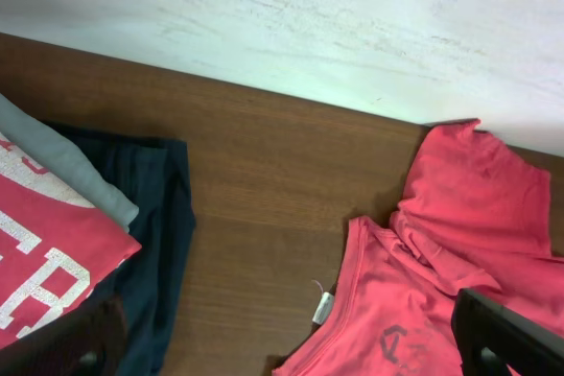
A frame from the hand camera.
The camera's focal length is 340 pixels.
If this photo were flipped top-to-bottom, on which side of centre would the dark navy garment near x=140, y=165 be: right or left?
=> left
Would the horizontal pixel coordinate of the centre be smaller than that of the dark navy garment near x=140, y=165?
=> no
